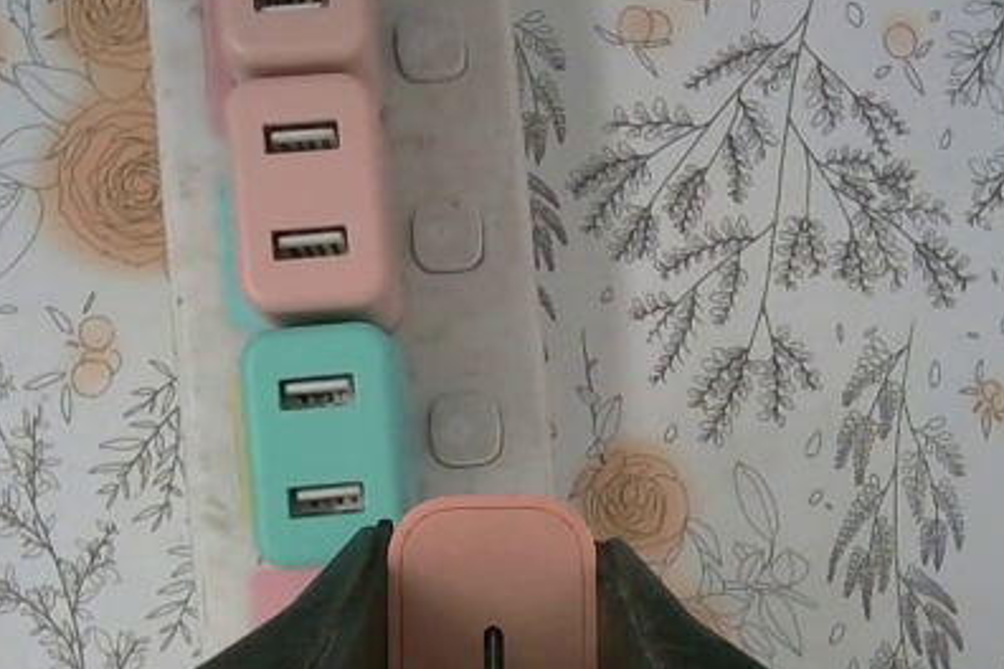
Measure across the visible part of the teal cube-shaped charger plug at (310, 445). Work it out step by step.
True size ≈ 2.7 cm
Endpoints: (247, 450), (409, 439)
Size in the image = √((409 − 247)² + (450 − 439)²) = 162 px
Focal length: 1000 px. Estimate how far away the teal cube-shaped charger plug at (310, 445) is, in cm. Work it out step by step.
Distance from the camera = focal length × true size / size in the image = 1000 × 2.7 / 162 = 16.7 cm
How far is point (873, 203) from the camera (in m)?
0.255
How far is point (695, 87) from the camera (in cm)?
25.2
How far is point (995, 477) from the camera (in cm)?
25.5
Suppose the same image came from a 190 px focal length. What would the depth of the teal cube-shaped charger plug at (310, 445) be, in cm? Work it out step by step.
Distance from the camera = focal length × true size / size in the image = 190 × 2.7 / 162 = 3.2 cm
